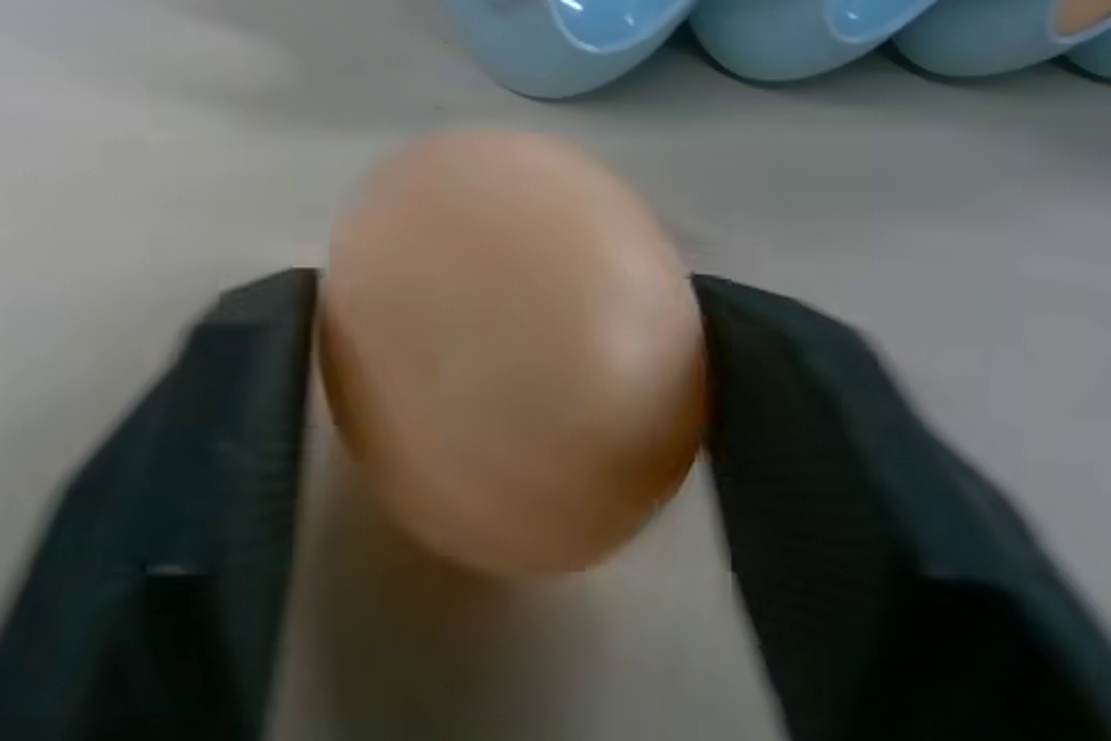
<question>How far back from the lens is the empty cup?
A) 9.8 cm
B) 6.3 cm
C) 15.4 cm
D) 4.0 cm</question>
<answer>C) 15.4 cm</answer>
<question>how far is it the tan loose egg to the empty cup
A) 21.9 cm
B) 13.9 cm
C) 8.9 cm</question>
<answer>C) 8.9 cm</answer>
<question>Would you mind estimating how wide the tan loose egg is?
A) 6.9 cm
B) 11.8 cm
C) 4.0 cm
D) 2.3 cm</question>
<answer>C) 4.0 cm</answer>
